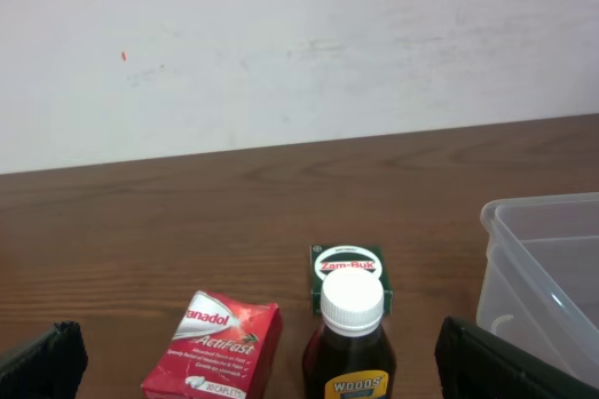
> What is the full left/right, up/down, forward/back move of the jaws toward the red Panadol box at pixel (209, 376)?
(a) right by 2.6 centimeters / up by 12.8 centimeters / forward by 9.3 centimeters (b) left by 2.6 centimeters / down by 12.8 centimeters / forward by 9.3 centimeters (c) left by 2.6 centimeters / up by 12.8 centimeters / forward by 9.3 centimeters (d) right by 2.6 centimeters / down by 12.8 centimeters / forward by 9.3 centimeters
b
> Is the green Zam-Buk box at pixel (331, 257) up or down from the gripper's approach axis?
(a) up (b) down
b
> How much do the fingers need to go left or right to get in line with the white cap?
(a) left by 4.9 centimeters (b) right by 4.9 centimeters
b
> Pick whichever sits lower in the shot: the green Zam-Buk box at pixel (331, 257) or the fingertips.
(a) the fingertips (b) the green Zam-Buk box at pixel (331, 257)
a
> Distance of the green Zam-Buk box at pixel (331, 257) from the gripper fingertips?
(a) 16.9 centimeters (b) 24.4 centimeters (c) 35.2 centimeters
b
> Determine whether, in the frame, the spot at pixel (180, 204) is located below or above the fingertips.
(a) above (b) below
a
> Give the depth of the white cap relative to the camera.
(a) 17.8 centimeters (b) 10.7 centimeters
a
